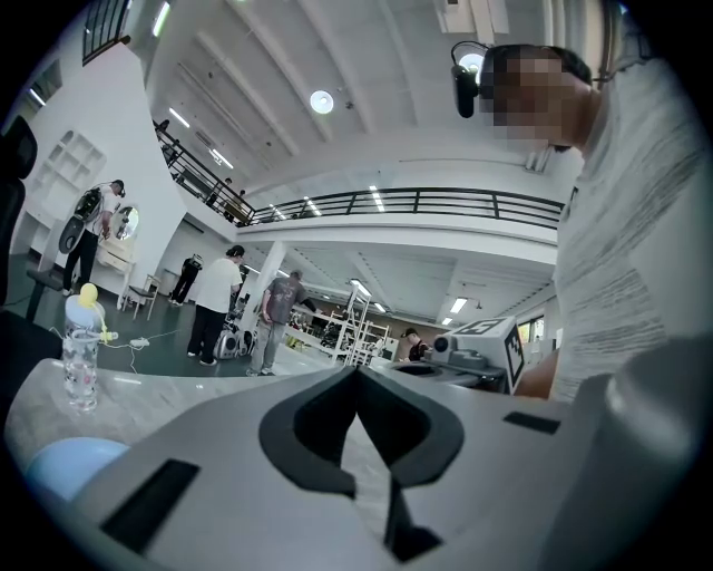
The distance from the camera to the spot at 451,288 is 3.231 m.
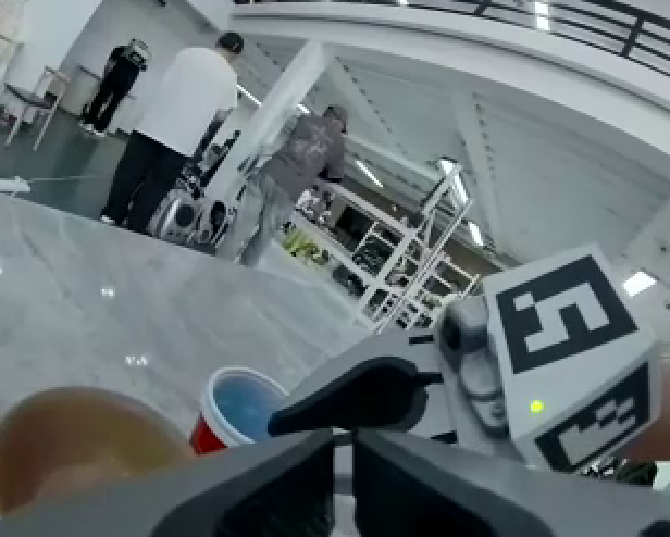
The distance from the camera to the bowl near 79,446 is 0.158 m.
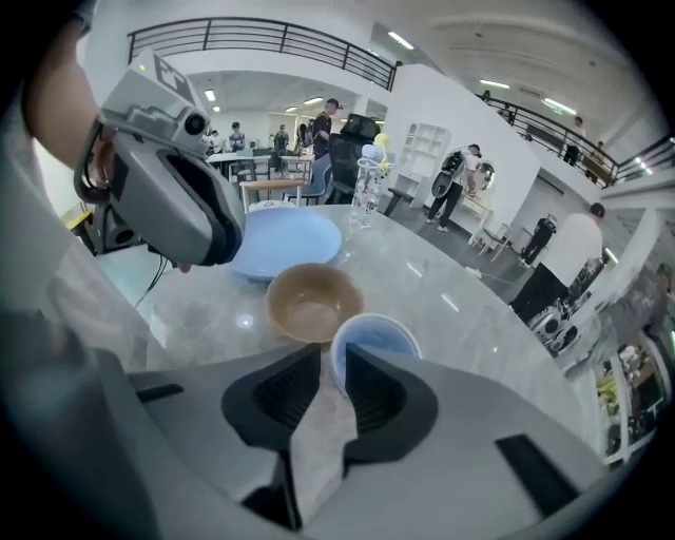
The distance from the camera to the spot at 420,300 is 0.275 m.
